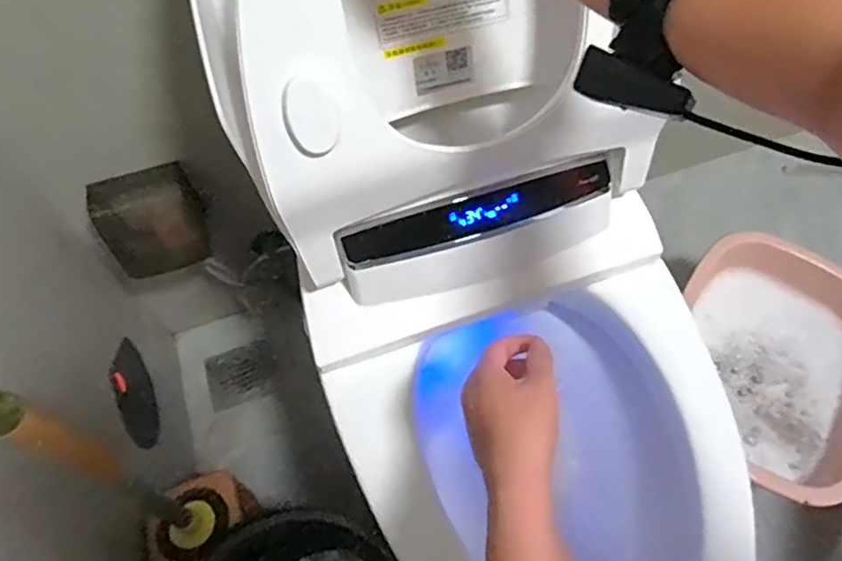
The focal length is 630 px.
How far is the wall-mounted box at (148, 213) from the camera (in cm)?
76.7
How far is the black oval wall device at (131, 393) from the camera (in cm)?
81.4
